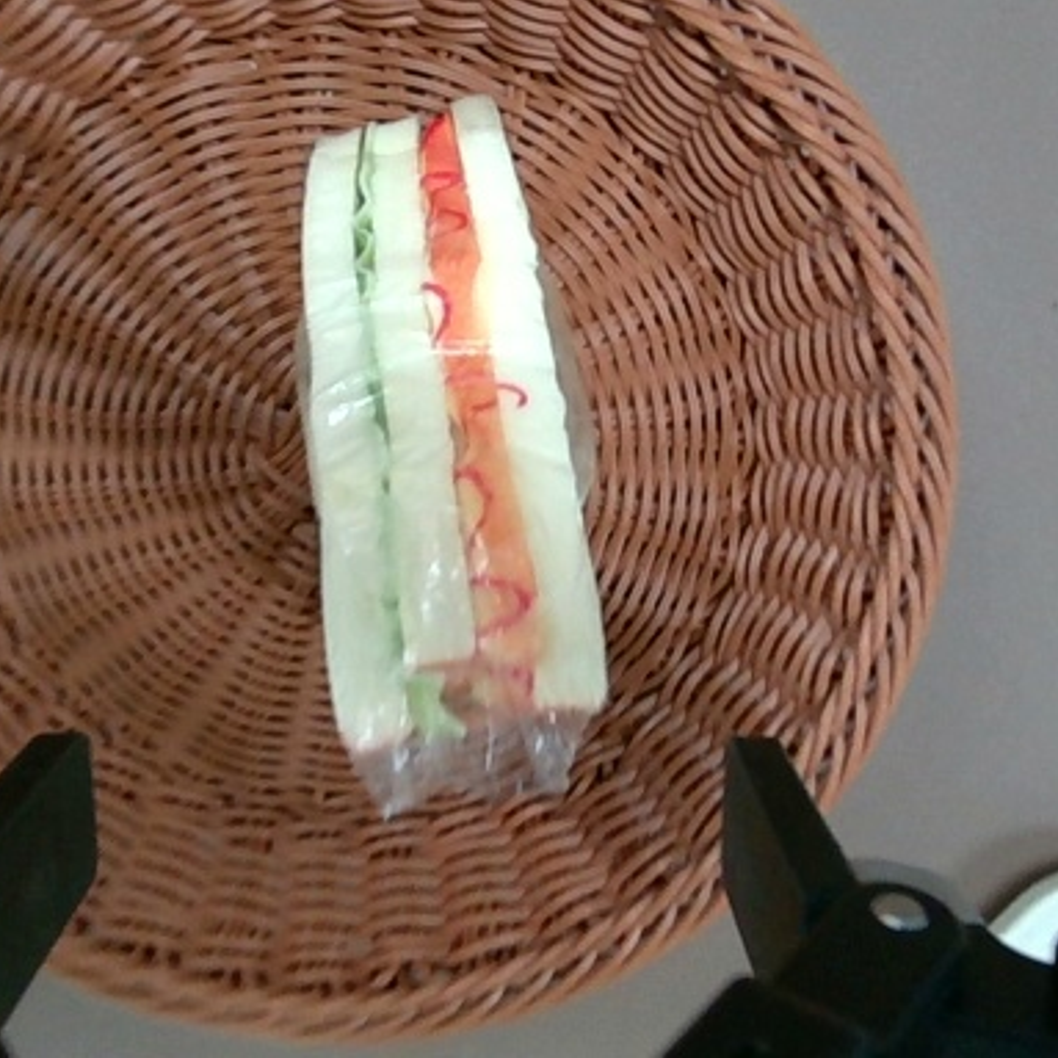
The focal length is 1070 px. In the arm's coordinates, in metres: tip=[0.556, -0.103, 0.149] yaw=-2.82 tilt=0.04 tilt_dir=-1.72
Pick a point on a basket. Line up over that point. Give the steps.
Basket: pixel (1, 451)
Spot straight below the gripper: (420, 721)
Gap right in the image ≈ -0.118 m
Gap up in the image ≈ 0.027 m
Image right, in the arm's axes = (cos(yaw), sin(yaw)) = (cos(-2.82), sin(-2.82)) = (-0.949, -0.316)
Image up, in the arm's axes = (-sin(yaw), cos(yaw)) = (0.316, -0.949)
Move = gap right × image right + gap up × image up = -0.118 × (-0.949, -0.316) + 0.027 × (0.316, -0.949) = (0.121, 0.012) m
Target = tip + move = (0.556, -0.103) + (0.121, 0.012) = (0.677, -0.091) m
Distance to move = √(0.121² + 0.012²) = 0.122 m
Lined up already (within 0.02 m)? 0.122 ≥ 0.02, so no
